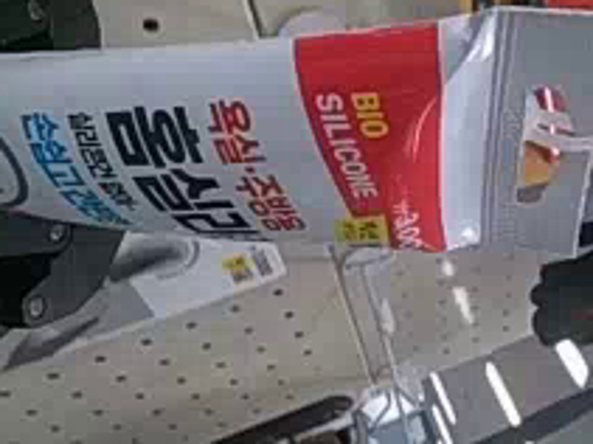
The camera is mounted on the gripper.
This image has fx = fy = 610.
the surface at (487, 4) distance from lens	0.20m
3D dist the surface at (439, 349) to the surface at (229, 380)	0.18m
estimated depth of the surface at (229, 380)	0.47m
front-most of the surface at (240, 318), the surface at (439, 349)	the surface at (240, 318)
